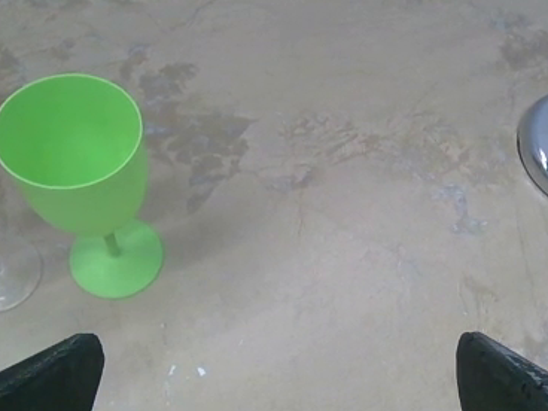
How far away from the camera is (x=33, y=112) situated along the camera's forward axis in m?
0.36

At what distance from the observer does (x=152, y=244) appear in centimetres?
48.8

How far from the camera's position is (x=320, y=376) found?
0.44 meters

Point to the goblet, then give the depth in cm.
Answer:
(72, 171), 40.5 cm

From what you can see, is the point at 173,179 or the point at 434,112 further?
the point at 434,112

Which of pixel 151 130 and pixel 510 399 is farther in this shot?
pixel 151 130

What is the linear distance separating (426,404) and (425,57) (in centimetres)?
37.4

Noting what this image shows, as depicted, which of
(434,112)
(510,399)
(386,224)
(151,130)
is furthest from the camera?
(434,112)

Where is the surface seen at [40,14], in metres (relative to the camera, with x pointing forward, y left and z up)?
(0.618, 0.236, 0.193)

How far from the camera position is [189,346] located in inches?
17.63

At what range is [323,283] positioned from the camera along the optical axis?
19.03 inches

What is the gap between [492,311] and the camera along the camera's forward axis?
0.48 meters

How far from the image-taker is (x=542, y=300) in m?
0.49

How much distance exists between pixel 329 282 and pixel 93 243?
0.20m

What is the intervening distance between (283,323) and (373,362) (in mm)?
78

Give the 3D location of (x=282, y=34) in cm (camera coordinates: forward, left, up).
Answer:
(63.0, -1.0, 18.0)

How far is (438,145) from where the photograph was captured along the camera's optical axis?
0.57 m

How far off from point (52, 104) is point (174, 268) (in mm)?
168
